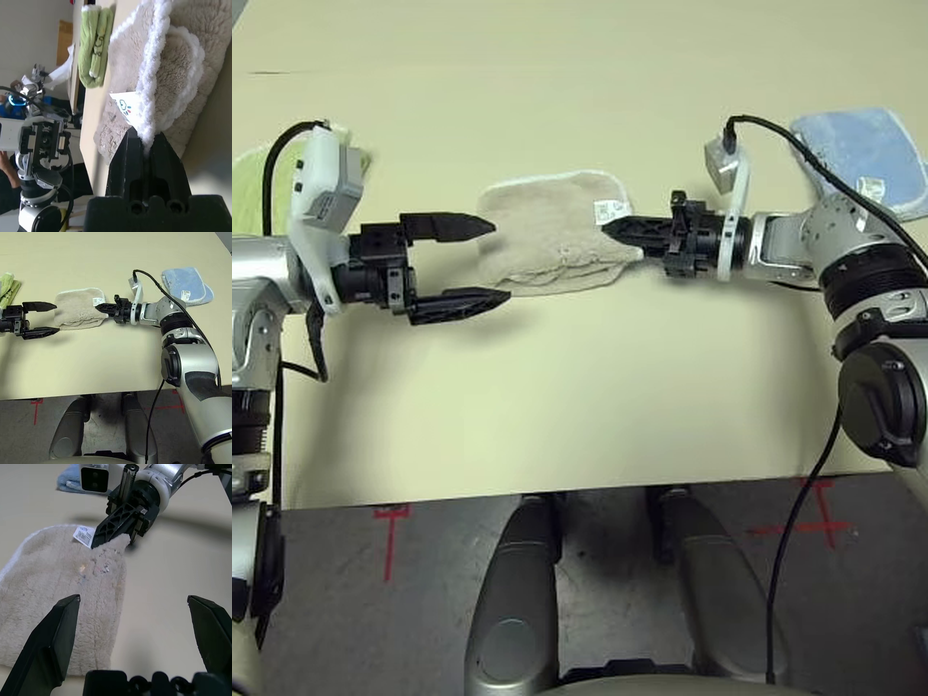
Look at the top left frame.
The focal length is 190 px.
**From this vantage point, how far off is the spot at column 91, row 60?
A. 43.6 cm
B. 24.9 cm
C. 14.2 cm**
A

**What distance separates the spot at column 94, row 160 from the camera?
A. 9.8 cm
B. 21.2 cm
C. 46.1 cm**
C

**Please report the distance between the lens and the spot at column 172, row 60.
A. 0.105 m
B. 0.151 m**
A

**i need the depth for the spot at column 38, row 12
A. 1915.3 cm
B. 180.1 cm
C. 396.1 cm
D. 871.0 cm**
B

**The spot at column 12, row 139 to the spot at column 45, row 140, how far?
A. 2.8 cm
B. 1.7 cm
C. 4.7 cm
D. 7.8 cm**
C

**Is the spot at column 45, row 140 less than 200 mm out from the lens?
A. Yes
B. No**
B

